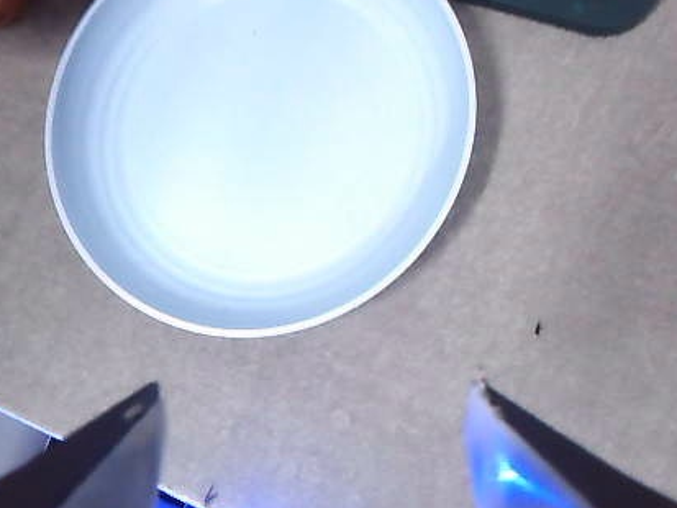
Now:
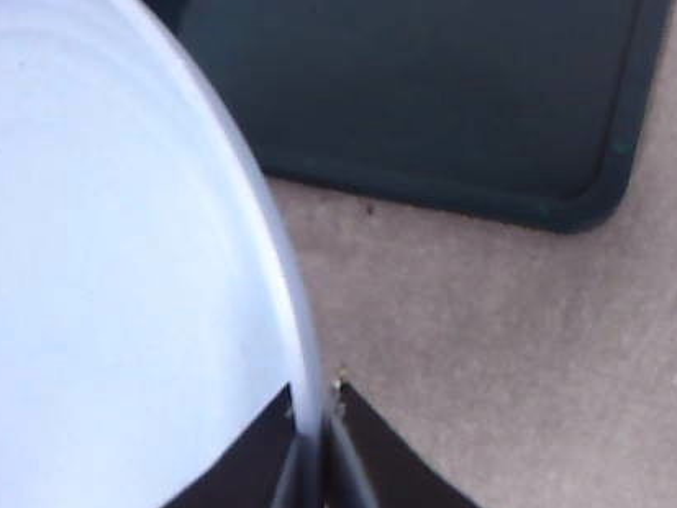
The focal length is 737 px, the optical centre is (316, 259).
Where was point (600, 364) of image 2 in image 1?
[610, 157]
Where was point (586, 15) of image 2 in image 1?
out of view
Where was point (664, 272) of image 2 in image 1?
out of view
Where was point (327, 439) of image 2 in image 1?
on the gripper
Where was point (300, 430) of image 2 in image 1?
on the gripper
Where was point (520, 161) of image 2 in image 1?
out of view
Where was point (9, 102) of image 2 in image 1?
out of view
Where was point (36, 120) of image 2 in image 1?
out of view
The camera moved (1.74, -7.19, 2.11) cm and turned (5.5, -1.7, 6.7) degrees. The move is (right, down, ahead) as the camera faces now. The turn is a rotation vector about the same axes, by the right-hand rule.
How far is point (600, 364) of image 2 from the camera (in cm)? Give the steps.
In image 1: (610, 157)
Lens distortion: small
With the camera's turn undone = (610, 157) rotated by (-5.5, 1.7, -6.7) degrees = (622, 193)
Shift in y = 193 - 364 = -171 px
Pixels from centre = 193 - 259 = -66 px
Depth = (focal length * move down - pixels from centre * move ahead) / shift = (737 * (-7.19) - (-66) * 2.11) / (-171) = (-5299.03 - (-139.26)) / (-171) = -5159.77 / (-171) = 30.2 cm
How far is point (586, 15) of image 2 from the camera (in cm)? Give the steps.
In image 1: out of view, so can't triangulate
Depth ≈ 33.4 cm
